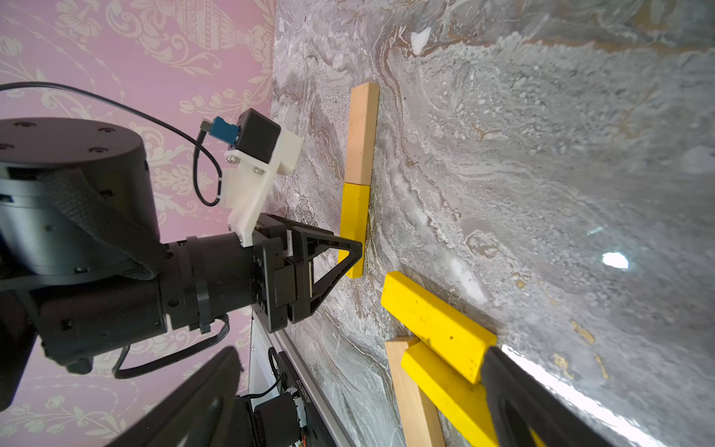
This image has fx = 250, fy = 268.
(1) Tell me if point (193, 430) is nearer to the camera than 7 inches.
Solution: yes
(2) Is point (442, 360) or point (303, 358) the nearer one?
Solution: point (442, 360)
(3) Tell me the distance between the camera and point (391, 386). (Unit: inches)
Solution: 9.3 inches
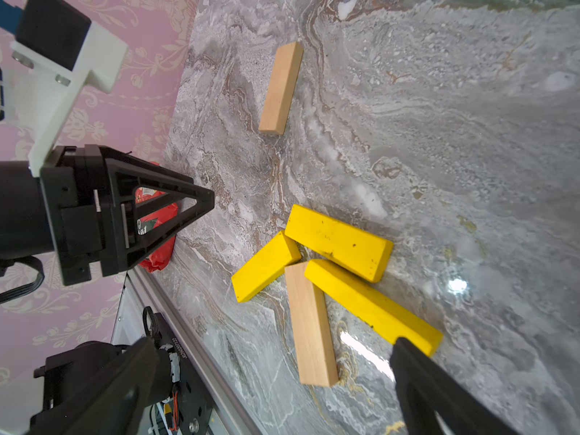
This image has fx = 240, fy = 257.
(4) Tell me if point (411, 223) is nearer to the camera than 9.8 inches.
Solution: yes
(5) Is point (457, 137) or point (141, 108) the nearer one?
Solution: point (457, 137)
(6) Tell me the distance between the camera and point (416, 178). (Unit: inches)
Solution: 7.2 inches
